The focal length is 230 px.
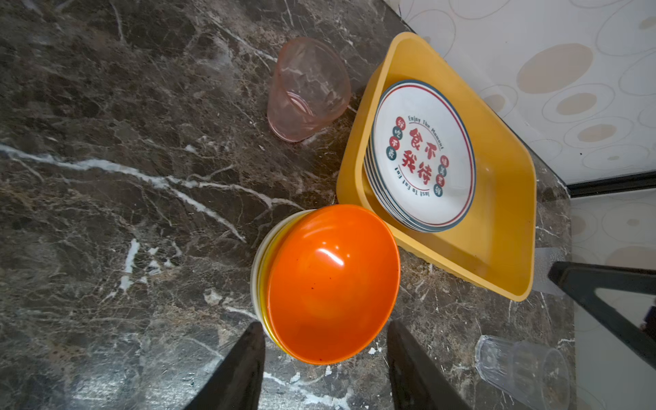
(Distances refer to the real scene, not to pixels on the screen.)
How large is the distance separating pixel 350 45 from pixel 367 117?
0.168 metres

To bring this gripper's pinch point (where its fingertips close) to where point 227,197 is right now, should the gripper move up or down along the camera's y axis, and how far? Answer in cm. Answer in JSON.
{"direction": "up", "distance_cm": 5.8}

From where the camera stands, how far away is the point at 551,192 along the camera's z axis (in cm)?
59.7

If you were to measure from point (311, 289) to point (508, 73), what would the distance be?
0.576 meters

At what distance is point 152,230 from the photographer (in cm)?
20.3

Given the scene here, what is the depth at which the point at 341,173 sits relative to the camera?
270 millimetres

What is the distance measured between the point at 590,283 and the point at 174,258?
1.039 feet

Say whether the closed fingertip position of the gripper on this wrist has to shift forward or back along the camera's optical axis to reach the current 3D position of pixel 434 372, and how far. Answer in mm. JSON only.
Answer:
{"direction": "back", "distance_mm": 27}

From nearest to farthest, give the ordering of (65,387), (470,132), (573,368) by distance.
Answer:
(65,387) < (470,132) < (573,368)

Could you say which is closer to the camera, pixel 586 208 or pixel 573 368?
pixel 573 368

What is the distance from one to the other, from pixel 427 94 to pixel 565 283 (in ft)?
0.895

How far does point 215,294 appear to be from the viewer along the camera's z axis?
0.718 ft

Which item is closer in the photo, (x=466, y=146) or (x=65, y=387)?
(x=65, y=387)

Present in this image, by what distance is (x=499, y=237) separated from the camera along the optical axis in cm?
40.7

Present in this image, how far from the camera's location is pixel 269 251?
0.546ft

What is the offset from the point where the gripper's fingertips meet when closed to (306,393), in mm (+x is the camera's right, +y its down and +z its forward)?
(-19, 137, 151)

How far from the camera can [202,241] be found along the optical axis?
0.720ft

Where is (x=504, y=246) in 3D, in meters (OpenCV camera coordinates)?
(0.311, 0.066, 0.396)

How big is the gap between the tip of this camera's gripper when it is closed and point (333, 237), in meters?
0.111

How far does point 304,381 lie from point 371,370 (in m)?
0.090

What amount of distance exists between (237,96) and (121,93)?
0.329ft

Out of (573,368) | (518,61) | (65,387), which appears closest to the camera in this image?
(65,387)

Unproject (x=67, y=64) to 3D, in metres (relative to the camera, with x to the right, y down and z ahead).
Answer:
(-0.215, -0.110, 0.191)

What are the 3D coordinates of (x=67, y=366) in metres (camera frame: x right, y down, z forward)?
(-0.190, 0.111, 0.169)

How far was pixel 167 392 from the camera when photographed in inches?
7.63

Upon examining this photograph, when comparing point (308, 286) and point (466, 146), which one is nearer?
point (308, 286)

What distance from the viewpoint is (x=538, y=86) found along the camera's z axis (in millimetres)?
480
